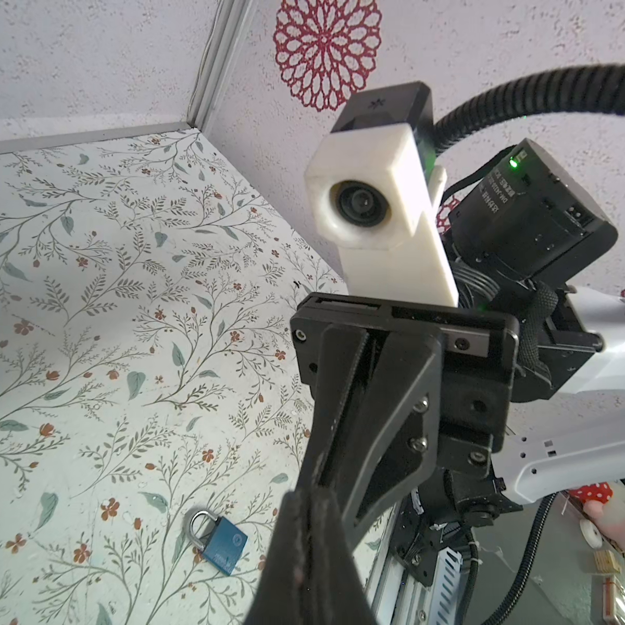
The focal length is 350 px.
What is the lateral distance, with direction, from the gripper tips to the small dark padlock at pixel 224,548? Use centimetres.
Answer: Left: 8.1cm
The small dark padlock at pixel 224,548 — depth? Use centimetres.
Answer: 35.3cm
On the wrist camera, does the arm need to shift up or down to be pointed dead at the small dark padlock at pixel 224,548?
Answer: Down
